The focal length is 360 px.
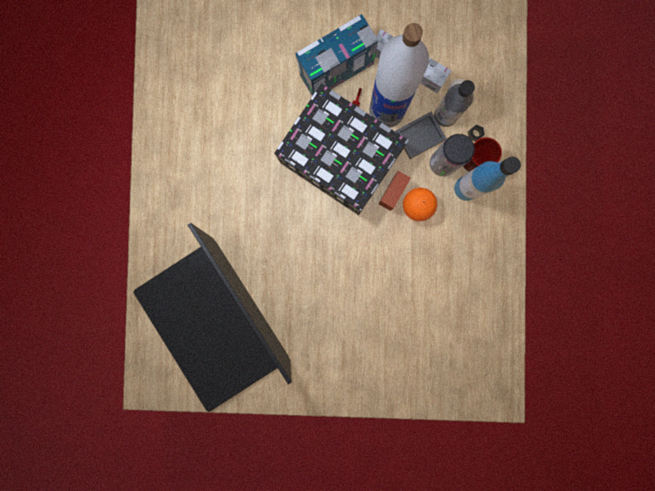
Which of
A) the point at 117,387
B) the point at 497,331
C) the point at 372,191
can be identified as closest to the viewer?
the point at 372,191

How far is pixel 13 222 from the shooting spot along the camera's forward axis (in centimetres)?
164.3

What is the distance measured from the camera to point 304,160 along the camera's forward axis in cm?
79.7

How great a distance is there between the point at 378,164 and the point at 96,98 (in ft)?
4.979

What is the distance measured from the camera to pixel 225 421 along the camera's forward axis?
159.1 centimetres

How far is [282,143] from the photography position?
0.799 meters

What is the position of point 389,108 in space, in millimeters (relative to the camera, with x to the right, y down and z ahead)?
(131, -291, 773)

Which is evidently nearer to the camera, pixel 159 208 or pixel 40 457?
pixel 159 208

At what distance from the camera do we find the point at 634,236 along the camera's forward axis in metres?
1.560

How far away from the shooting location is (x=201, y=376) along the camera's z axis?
2.866ft

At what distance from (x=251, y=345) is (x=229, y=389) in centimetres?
11.6

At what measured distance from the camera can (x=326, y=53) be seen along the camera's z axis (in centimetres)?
79.5

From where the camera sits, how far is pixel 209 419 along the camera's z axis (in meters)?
1.594

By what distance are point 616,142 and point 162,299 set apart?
1.875 m

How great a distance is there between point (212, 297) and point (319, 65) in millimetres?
585

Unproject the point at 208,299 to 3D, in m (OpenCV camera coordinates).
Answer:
(-0.286, 0.131, 0.877)

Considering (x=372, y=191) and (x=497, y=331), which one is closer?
(x=372, y=191)
